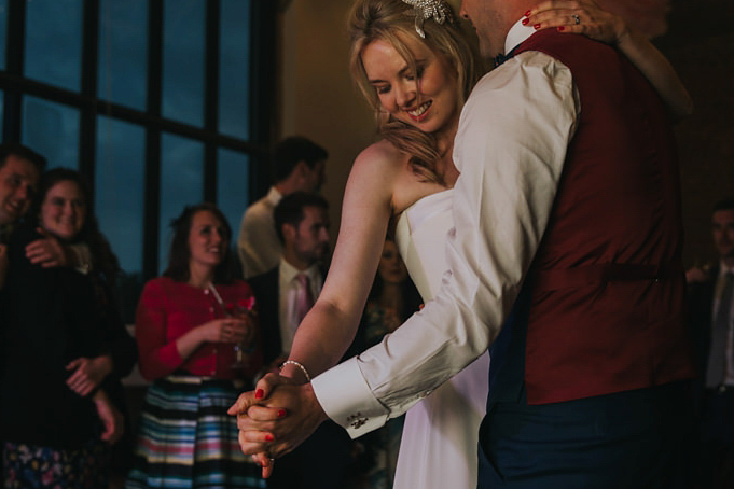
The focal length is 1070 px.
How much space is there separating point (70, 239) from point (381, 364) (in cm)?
240

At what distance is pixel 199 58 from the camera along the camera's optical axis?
721 centimetres

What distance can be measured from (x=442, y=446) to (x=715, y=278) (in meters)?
3.32

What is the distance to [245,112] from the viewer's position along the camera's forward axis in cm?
760

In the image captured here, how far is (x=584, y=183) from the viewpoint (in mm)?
1269

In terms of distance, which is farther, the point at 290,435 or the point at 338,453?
the point at 338,453

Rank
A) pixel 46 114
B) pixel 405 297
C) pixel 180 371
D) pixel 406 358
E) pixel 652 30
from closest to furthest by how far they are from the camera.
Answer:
1. pixel 406 358
2. pixel 180 371
3. pixel 405 297
4. pixel 46 114
5. pixel 652 30

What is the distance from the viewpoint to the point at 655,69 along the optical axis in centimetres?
153

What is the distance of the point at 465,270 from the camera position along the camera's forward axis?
4.01 feet

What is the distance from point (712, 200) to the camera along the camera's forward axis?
409 inches

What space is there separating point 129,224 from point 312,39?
2.25 m

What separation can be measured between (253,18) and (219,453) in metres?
4.93

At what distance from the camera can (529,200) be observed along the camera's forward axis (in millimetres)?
1238

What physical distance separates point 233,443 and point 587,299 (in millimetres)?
2395

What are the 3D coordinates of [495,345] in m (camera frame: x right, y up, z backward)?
(0.16, -0.13, -1.36)

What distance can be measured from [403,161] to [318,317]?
0.33 meters

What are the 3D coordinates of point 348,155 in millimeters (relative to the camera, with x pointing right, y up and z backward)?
(-139, 683, -8208)

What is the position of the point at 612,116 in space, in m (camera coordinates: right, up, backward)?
(0.30, 0.16, -1.30)

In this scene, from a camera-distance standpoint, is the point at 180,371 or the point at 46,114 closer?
the point at 180,371

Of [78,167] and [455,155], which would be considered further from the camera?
[78,167]

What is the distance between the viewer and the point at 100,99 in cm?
629

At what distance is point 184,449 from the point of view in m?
3.38

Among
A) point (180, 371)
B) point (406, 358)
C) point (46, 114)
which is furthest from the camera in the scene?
point (46, 114)
